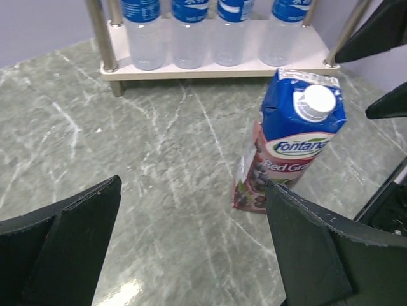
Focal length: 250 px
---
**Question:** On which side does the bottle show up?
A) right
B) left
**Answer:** B)

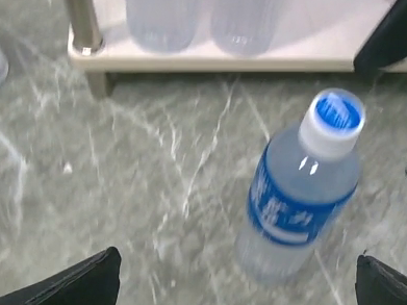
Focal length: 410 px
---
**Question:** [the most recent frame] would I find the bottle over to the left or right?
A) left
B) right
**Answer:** B)

